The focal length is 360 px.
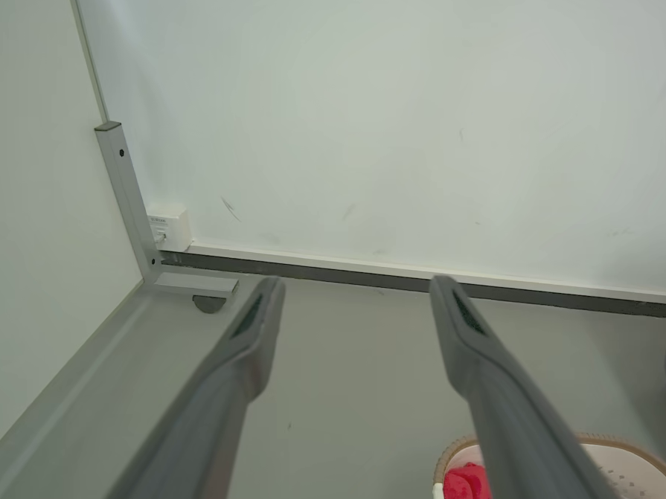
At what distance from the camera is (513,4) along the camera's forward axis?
0.554 metres

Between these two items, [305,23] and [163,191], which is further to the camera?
[163,191]

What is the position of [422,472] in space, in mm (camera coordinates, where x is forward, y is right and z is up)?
(521, 133, -334)

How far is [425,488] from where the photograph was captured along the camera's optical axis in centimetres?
50.2

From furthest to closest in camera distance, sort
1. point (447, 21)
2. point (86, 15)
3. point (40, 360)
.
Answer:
1. point (86, 15)
2. point (447, 21)
3. point (40, 360)

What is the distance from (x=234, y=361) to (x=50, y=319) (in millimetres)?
609

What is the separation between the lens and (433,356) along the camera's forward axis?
0.707 meters

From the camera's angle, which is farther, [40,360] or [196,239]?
[196,239]

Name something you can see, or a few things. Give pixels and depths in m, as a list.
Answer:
- basket (661, 474): 0.382 m

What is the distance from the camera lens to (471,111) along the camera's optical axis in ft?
2.124

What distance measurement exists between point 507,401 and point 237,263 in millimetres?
867

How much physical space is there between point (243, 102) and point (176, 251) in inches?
15.47

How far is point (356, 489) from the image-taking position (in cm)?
50.1

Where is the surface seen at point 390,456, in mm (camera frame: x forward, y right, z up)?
(541, 88, -319)

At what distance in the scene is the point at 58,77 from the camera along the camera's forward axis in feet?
1.673

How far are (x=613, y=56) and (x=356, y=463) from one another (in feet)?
2.542

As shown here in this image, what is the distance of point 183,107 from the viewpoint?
0.721 metres

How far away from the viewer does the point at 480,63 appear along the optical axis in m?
0.606
